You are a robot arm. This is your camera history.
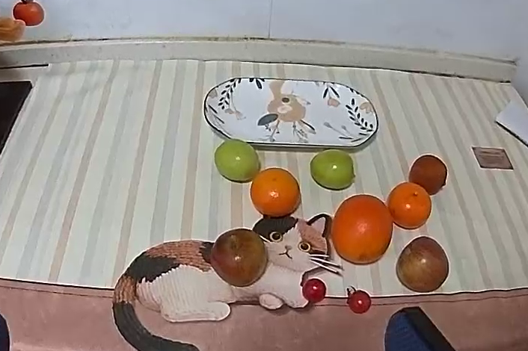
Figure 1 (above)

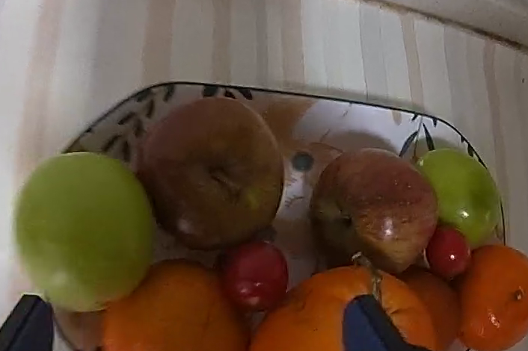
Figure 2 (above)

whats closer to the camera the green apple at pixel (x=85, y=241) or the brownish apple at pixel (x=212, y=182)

The green apple.

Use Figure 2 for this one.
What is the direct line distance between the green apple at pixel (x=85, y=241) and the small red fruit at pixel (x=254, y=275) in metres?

About 0.068m.

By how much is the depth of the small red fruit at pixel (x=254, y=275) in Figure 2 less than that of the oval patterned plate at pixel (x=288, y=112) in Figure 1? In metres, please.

0.555m.

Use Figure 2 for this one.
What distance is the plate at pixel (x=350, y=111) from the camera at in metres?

About 0.243m.

